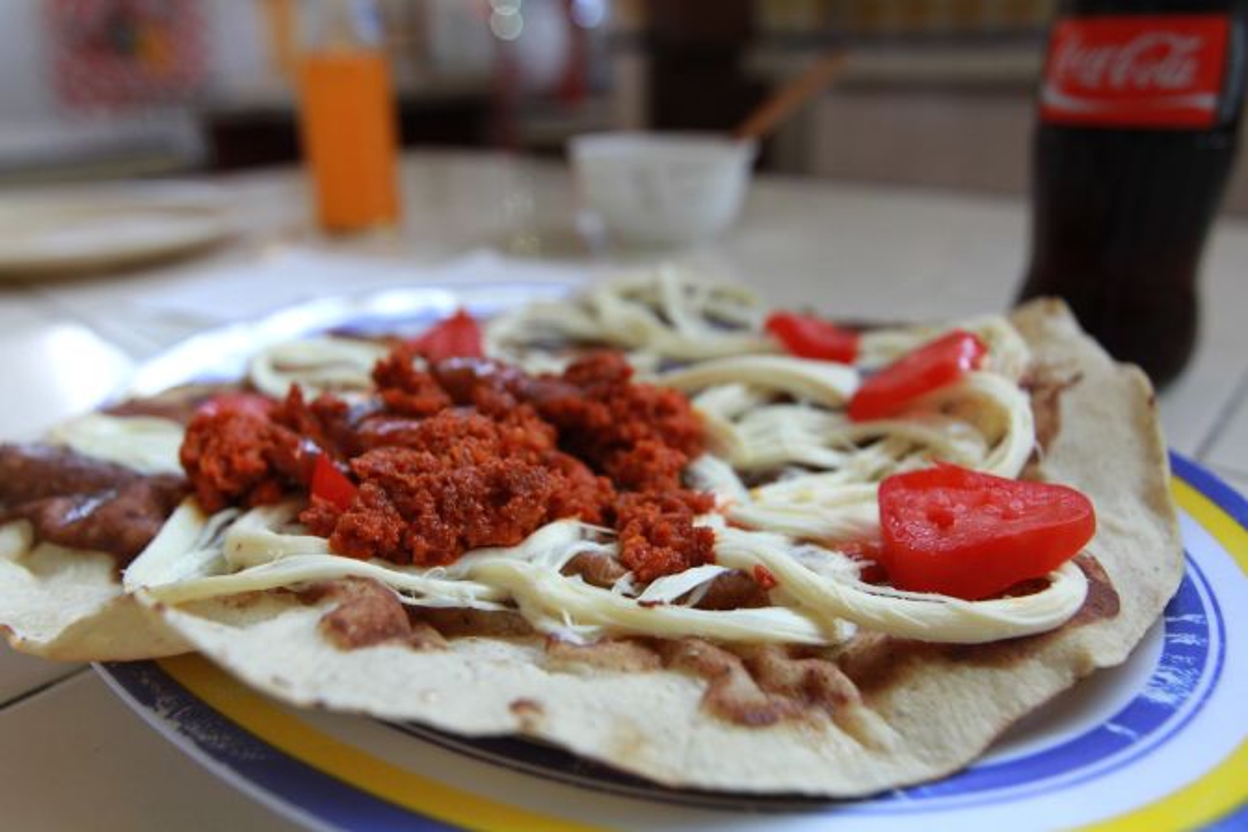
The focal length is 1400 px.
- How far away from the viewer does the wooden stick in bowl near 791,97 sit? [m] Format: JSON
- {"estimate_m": 0.847}
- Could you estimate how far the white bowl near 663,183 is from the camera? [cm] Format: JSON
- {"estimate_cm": 83.0}
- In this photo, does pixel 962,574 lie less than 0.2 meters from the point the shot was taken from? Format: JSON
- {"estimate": false}
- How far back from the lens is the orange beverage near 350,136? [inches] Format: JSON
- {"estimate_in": 35.5}
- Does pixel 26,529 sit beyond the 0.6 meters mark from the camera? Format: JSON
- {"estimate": false}
